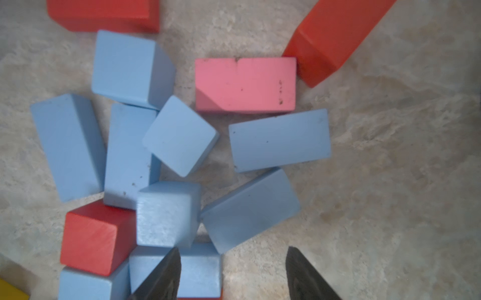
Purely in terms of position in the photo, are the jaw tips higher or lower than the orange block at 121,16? The jaw tips are lower in the photo.
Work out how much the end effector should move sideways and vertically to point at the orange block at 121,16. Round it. 7 centimetres left and 11 centimetres up should do it.
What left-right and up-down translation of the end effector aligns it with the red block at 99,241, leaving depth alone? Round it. 8 centimetres left and 0 centimetres up, roughly.
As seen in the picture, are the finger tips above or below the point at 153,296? The finger tips appear above the point at 153,296 in the picture.
